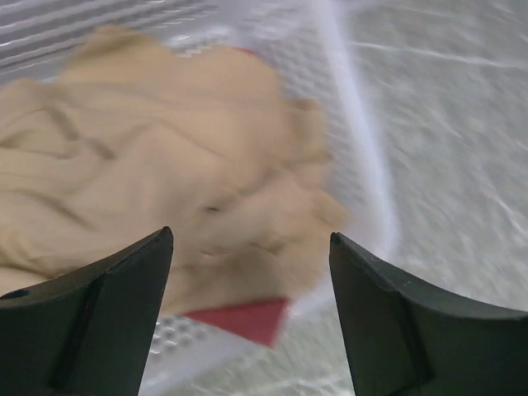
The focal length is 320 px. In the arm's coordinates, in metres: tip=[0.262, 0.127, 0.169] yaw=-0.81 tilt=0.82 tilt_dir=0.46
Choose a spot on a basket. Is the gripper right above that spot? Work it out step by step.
Basket: pixel (294, 35)
Spot straight below the gripper: (222, 215)
Offset right in the picture ≈ 0.049 m
Offset up in the picture ≈ 0.123 m
Picture right, in the arm's axes = (cos(yaw), sin(yaw)) = (cos(-0.81), sin(-0.81)) = (0.689, -0.724)
Picture up, in the arm's axes = (-sin(yaw), cos(yaw)) = (0.724, 0.689)
Move = offset right × picture right + offset up × picture up = 0.049 × (0.689, -0.724) + 0.123 × (0.724, 0.689) = (0.123, 0.049) m
Goal = tip + move = (0.262, 0.127) + (0.123, 0.049) = (0.385, 0.176) m
Distance to move = √(0.123² + 0.049²) = 0.132 m
Lined up (within 0.02 m)? 0.132 ≥ 0.02, so no
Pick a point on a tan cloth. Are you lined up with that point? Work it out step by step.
Tan cloth: pixel (145, 139)
Spot straight below the gripper: (222, 215)
Offset right in the picture ≈ -0.049 m
Offset up in the picture ≈ 0.049 m
Picture right, in the arm's axes = (cos(yaw), sin(yaw)) = (cos(-0.81), sin(-0.81)) = (0.689, -0.724)
Picture up, in the arm's axes = (-sin(yaw), cos(yaw)) = (0.724, 0.689)
Move = offset right × picture right + offset up × picture up = -0.049 × (0.689, -0.724) + 0.049 × (0.724, 0.689) = (0.002, 0.069) m
Goal = tip + move = (0.262, 0.127) + (0.002, 0.069) = (0.264, 0.196) m
Distance to move = √(0.002² + 0.069²) = 0.069 m
Lined up (within 0.02 m)? 0.069 ≥ 0.02, so no
